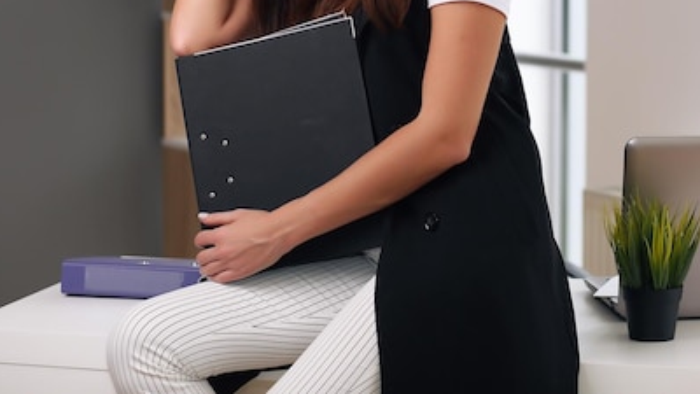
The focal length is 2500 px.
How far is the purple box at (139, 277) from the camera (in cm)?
359.5
